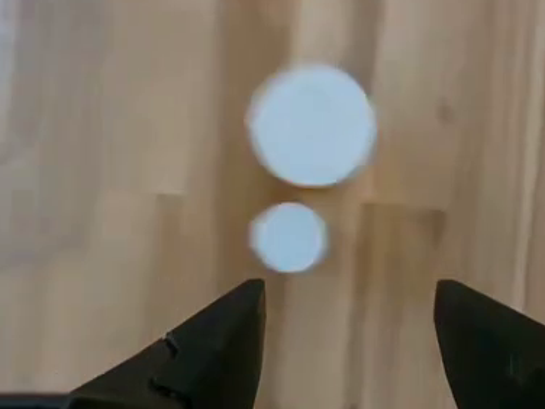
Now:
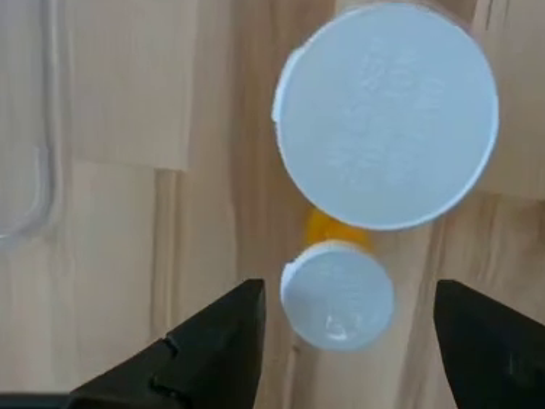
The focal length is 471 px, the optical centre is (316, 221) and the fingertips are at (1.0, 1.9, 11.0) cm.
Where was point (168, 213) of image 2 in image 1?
[167, 228]
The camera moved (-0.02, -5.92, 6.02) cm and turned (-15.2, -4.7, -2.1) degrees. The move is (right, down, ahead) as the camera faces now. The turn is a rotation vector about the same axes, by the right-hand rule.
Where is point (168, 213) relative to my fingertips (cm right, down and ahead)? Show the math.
In image 1: (167, 228)
Lens distortion: small
Corrected for the turn = (167, 228) rotated by (15.2, 4.7, 2.1) degrees = (207, 97)
Disparity in y = 97 − 213 = -116 px
Pixels from centre = 97 − 221 = -124 px
Depth = (focal length × move down − pixels from centre × move ahead) ÷ disparity = (471 × (-5.92) − (-124) × 6.02) ÷ (-116) = (-2788.32 − (-746.48)) ÷ (-116) = -2041.84 ÷ (-116) = 17.6 cm
Right of the camera = (x − centre x) × depth ÷ focal length = (168 − 316) × 17.6 ÷ 471 = -5.5 cm
Down from the camera = (y − centre y) × depth ÷ focal length = (213 − 221) × 17.6 ÷ 471 = -0.3 cm
Offset = (right, down, depth) − fingertips = (-5.5, -0.3, 17.6) − (1.0, 1.9, 11.0) = (-6.5, -2.2, 6.6) cm
Between the fingers? no
